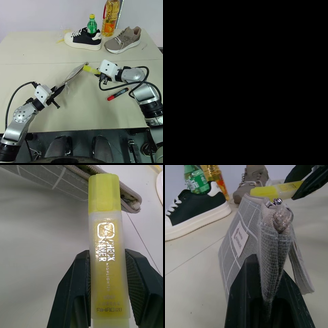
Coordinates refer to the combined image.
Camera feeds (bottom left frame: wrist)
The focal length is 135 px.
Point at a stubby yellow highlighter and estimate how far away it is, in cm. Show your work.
Pixel: (105, 246)
Edges: (89, 251), (124, 250)
Size in the image = √((124 − 89)² + (251 − 250)²) = 35 px
Physical size ≈ 2.2 cm
Depth = focal length × physical size / size in the image = 135 × 2.2 / 35 = 8.5 cm
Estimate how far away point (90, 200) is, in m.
0.10
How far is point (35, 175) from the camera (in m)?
0.12
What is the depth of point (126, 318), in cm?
7.8
